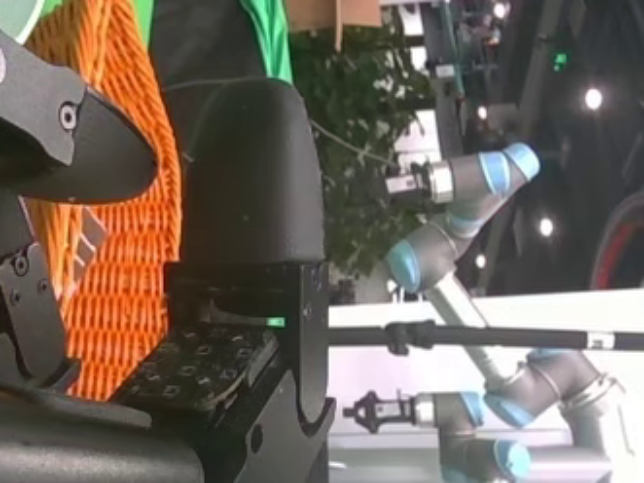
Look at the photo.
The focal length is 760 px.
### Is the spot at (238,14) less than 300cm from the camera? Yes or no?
Yes

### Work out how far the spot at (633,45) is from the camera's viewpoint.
Somewhere near 549cm.

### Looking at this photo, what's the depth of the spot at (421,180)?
Somewhere near 138cm.

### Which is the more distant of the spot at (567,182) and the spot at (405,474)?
The spot at (567,182), it's more distant.

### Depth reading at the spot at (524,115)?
627cm.

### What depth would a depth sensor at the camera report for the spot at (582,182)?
Maybe 618cm.

